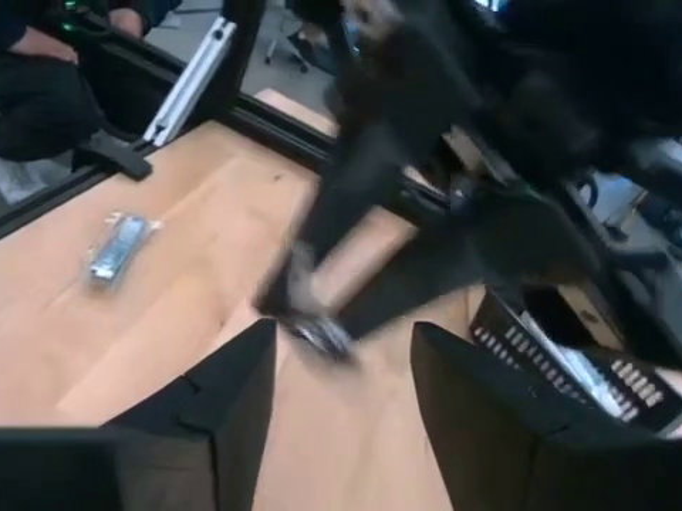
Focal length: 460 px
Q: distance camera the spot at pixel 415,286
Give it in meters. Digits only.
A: 0.126
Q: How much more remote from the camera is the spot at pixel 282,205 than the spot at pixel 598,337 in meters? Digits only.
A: 0.283
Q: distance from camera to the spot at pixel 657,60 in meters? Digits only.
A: 0.114
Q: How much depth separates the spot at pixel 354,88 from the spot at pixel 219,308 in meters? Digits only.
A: 0.176
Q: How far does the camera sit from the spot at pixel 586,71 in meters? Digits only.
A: 0.125
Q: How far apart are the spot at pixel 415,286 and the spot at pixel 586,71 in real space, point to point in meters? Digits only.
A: 0.072
